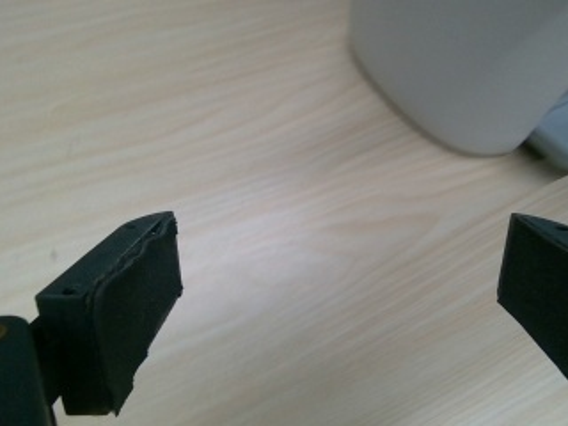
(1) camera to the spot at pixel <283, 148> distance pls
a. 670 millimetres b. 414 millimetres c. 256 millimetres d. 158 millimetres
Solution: c.
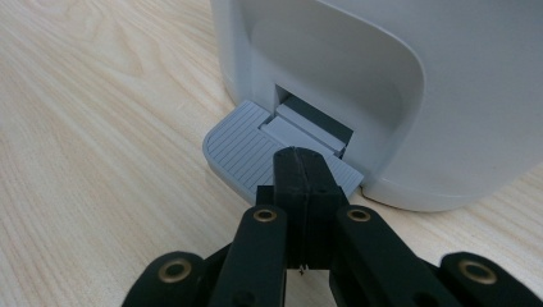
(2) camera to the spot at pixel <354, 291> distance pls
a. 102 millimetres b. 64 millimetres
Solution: b.
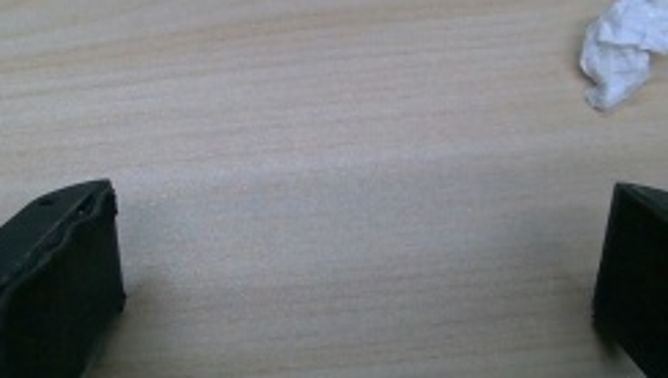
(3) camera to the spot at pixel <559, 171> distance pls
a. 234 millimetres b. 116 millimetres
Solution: b.
